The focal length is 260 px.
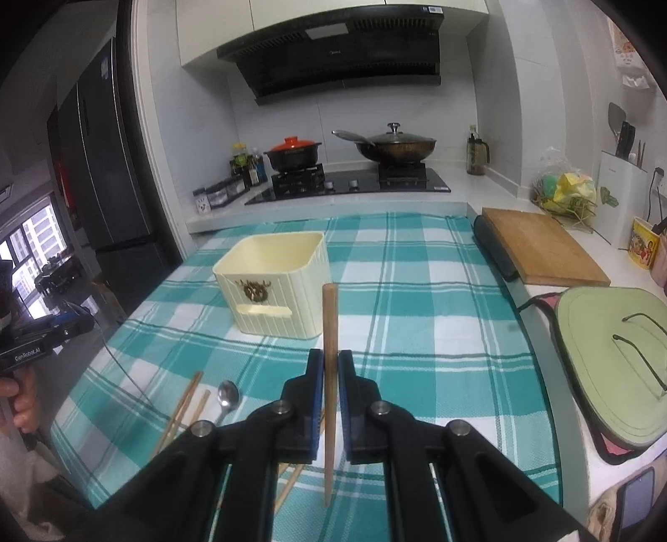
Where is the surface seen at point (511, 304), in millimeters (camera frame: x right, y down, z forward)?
(320, 55, 379)

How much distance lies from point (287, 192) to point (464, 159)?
2.881ft

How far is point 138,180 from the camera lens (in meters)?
0.775

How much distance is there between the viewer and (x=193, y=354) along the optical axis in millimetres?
386

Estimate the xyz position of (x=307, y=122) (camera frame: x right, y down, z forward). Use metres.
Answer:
(-0.129, -0.765, 1.161)

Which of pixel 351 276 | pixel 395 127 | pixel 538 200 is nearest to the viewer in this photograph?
pixel 351 276

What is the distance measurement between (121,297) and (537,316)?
2.019 meters

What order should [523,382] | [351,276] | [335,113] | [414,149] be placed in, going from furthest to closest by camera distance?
[335,113], [414,149], [351,276], [523,382]

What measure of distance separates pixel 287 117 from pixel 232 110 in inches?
13.21

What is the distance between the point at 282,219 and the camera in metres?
0.837

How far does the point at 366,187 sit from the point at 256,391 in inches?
30.11

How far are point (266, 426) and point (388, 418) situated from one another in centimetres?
3.4

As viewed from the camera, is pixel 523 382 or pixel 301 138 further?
pixel 301 138

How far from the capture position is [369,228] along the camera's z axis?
70.9cm

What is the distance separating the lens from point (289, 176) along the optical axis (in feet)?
3.359

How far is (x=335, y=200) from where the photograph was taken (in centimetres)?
80.6

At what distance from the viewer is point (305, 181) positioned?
39.79 inches

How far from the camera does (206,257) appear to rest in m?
0.727

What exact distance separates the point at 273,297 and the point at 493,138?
1082 millimetres

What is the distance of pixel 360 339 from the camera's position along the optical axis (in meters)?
0.375

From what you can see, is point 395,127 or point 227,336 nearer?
point 227,336

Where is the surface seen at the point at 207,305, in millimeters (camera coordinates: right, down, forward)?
(-272, 72, 503)

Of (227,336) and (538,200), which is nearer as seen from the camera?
(227,336)
